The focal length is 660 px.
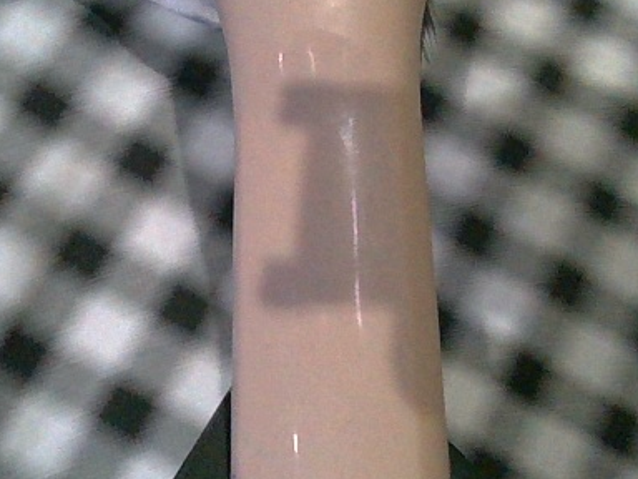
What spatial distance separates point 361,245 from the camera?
7.4 centimetres

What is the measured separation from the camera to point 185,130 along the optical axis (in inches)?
4.96

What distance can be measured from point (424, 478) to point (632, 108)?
0.106 m

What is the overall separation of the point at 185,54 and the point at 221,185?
27 mm

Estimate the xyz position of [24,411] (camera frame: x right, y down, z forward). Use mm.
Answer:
(-52, 30, 111)

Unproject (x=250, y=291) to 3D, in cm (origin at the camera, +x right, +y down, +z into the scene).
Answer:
(-0.8, 0.6, 7.6)

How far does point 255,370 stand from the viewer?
7.3 centimetres

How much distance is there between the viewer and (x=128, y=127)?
125 mm

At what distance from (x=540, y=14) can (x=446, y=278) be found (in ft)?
0.200

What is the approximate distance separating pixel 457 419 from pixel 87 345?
0.229 ft

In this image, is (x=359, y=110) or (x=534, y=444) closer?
(x=359, y=110)

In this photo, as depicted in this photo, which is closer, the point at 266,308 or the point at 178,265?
the point at 266,308

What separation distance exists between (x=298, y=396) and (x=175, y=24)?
0.087m

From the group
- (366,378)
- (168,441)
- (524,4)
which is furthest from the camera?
(524,4)

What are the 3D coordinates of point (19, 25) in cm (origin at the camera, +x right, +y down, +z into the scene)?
(-5.8, -4.2, 12.4)

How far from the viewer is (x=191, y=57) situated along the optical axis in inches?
5.04

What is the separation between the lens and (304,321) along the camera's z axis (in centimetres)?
7.2

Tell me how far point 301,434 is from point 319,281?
1.6 cm

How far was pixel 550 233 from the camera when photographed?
135mm

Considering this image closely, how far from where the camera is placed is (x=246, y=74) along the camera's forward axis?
8.4cm

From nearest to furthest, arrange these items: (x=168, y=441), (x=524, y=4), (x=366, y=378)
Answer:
(x=366, y=378) → (x=168, y=441) → (x=524, y=4)

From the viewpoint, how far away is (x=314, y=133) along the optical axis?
7.7cm
